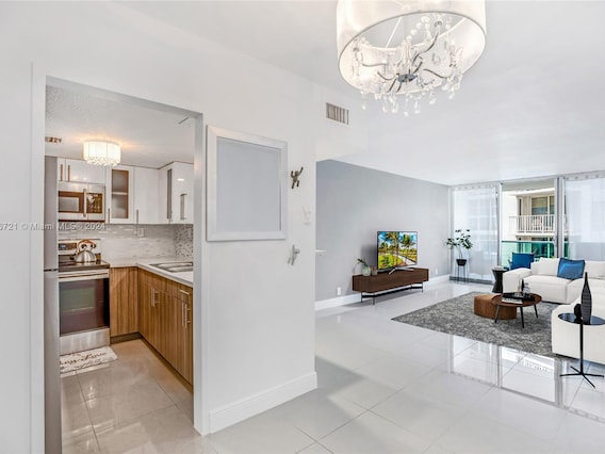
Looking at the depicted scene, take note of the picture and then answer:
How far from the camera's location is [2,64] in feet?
4.77

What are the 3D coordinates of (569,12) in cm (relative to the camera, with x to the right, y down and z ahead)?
(147, -118, 171)

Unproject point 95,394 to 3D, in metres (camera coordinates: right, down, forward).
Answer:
(-1.67, 1.35, 2.59)

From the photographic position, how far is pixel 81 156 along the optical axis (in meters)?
3.93

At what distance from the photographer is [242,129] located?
225cm

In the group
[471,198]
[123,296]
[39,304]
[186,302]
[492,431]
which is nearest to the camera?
[39,304]

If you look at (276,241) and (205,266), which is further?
(276,241)

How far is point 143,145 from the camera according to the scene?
3.43m

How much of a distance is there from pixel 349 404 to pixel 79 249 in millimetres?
3726

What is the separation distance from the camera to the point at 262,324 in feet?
7.70

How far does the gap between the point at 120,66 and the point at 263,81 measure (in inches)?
37.4

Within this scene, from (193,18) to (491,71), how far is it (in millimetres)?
2141

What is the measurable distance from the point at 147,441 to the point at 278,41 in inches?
106

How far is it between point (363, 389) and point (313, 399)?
445 millimetres

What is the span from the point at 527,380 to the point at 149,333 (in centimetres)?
377

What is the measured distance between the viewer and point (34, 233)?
59.5 inches

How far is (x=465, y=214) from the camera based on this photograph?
8.39 m

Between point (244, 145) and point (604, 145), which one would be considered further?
point (604, 145)

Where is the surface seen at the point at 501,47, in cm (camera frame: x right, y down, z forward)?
(130, -118, 204)

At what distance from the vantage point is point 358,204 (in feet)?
19.8

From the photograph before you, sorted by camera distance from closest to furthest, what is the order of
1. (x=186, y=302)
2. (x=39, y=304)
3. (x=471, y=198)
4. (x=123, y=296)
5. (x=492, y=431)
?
(x=39, y=304) → (x=492, y=431) → (x=186, y=302) → (x=123, y=296) → (x=471, y=198)

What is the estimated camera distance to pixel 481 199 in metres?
8.03

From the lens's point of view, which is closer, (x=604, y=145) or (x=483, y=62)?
(x=483, y=62)
